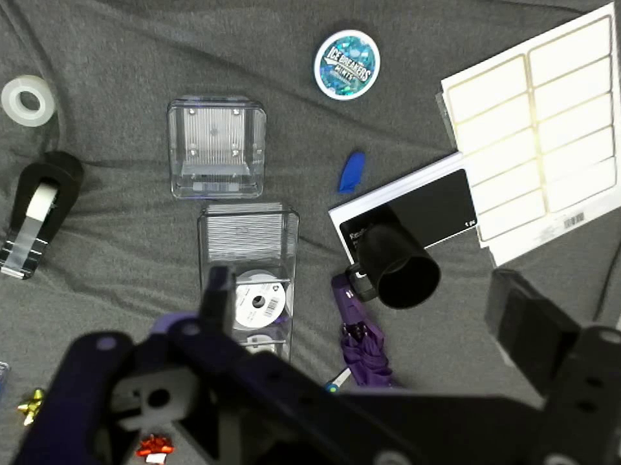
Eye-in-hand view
Input: Can you measure the table at [134, 58] to the mug at [396, 256]?
Output: 15.2 inches.
Input: Estimate how far from the lens the mug at [396, 256] is.
Output: 23.4 inches.
Input: The long tray at [246, 238] or the surface at [253, 419], which one's closer?
Output: The surface at [253, 419].
Input: Checking: how far is the pack at [432, 200] from the surface at [253, 419]?
Output: 25.1 inches.
Input: What's the range from the camera to the table at [134, 58]?
Output: 20.7 inches.
Input: the surface at [350, 427] or the pack at [432, 200] nearer to camera
Output: The surface at [350, 427].
